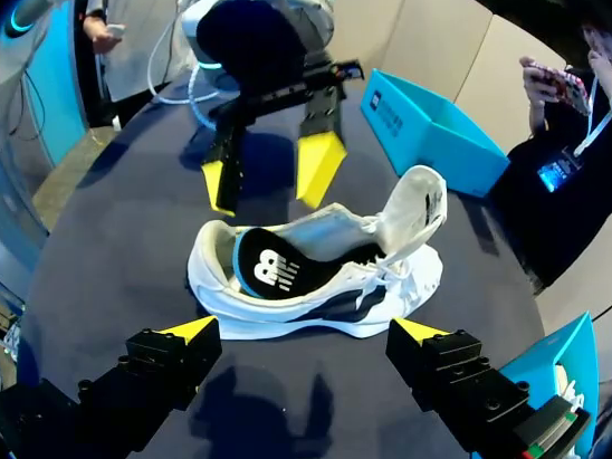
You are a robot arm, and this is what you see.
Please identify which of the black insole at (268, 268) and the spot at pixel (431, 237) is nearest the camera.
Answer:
black insole at (268, 268)
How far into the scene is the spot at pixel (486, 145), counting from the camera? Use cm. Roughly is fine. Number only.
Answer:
48
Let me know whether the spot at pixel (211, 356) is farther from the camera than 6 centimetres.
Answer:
Yes
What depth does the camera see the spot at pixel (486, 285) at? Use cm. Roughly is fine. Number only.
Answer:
33
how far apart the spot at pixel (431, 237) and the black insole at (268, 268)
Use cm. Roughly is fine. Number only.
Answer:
31
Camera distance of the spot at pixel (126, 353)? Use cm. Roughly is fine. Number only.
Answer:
17
